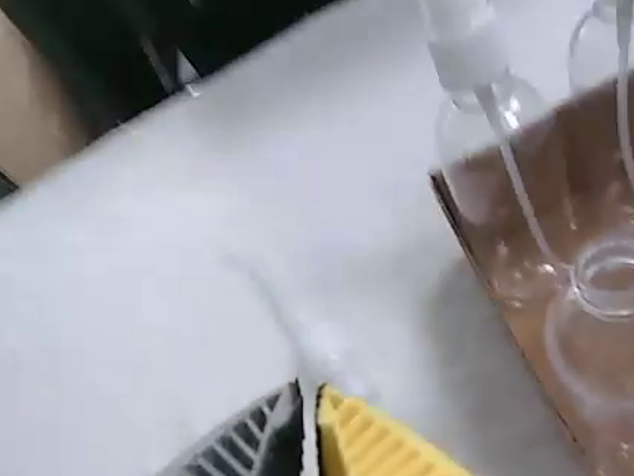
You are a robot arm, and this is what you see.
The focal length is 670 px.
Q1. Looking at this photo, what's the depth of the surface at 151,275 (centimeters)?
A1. 38.7

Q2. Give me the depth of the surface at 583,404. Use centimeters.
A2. 24.5

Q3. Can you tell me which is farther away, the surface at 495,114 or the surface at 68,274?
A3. surface at 68,274

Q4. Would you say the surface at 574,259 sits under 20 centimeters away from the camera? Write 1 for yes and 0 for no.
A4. 0

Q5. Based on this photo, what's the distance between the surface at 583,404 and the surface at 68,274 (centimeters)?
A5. 31.2

